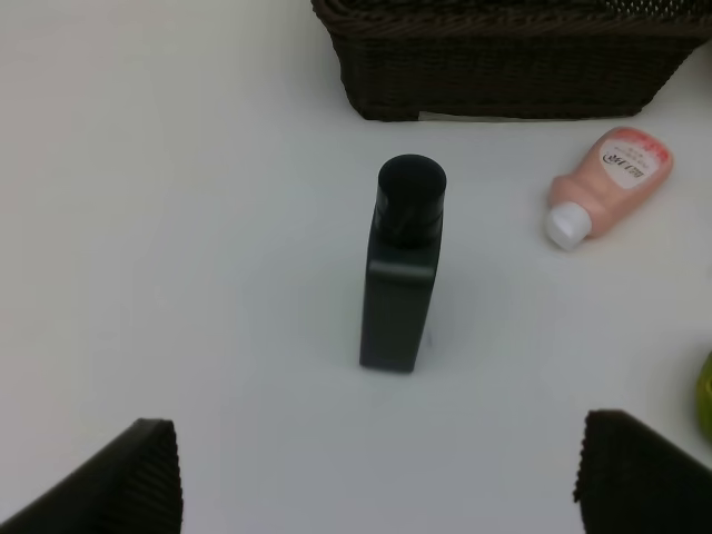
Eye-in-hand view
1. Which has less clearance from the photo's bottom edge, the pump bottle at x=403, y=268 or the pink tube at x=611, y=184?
the pump bottle
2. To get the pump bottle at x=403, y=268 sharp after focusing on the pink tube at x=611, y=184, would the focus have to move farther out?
no
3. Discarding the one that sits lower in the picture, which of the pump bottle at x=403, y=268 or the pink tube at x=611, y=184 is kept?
the pink tube
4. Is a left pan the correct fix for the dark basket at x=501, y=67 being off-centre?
no
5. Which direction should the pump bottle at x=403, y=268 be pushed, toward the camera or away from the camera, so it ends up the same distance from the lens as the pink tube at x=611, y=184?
away from the camera
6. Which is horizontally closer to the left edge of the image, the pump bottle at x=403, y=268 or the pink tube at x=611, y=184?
the pump bottle
